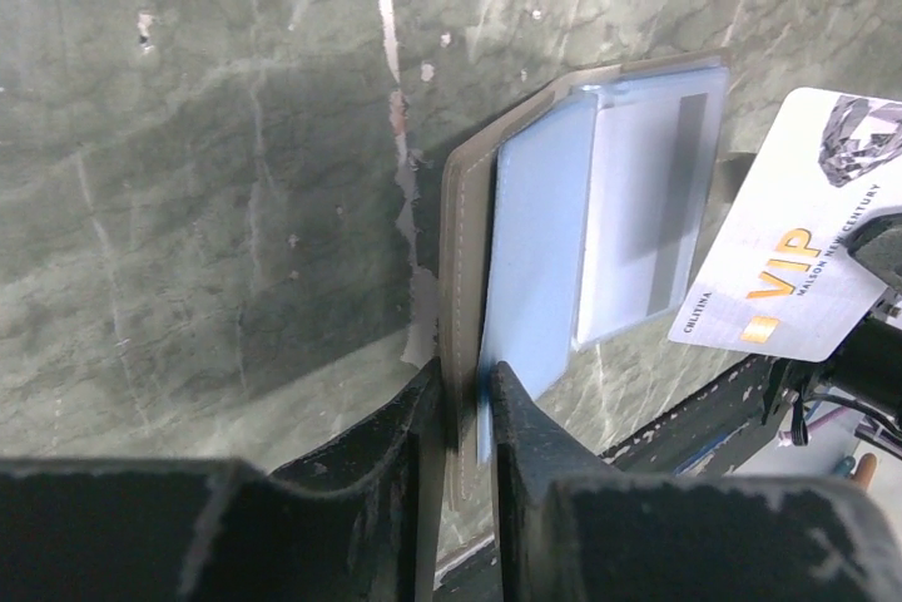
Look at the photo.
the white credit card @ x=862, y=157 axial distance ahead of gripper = 3.0 cm.
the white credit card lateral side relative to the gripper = Right.
